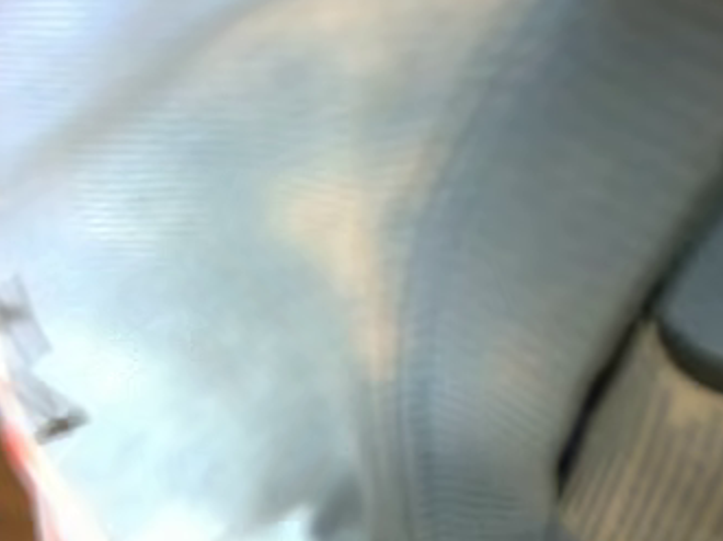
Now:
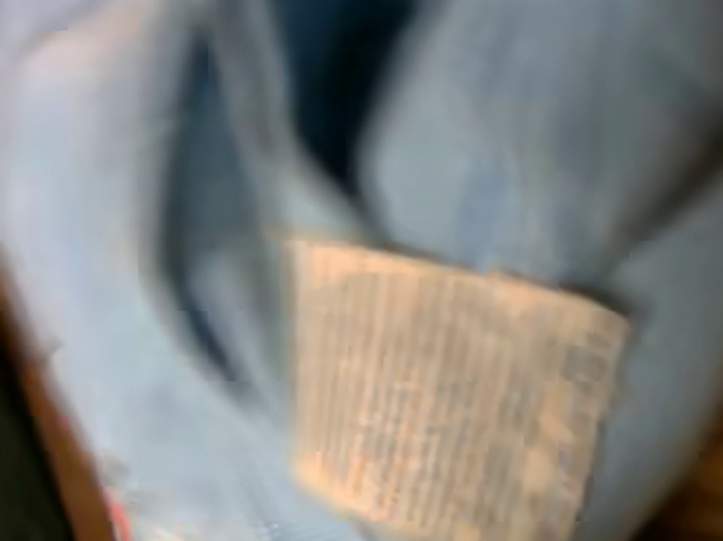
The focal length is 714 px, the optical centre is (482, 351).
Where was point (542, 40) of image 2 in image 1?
out of view
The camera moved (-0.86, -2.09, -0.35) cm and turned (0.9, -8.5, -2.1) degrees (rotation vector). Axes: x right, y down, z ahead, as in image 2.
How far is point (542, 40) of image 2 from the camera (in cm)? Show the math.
Same point in image 1: out of view, so can't triangulate
Depth ≈ 8.6 cm
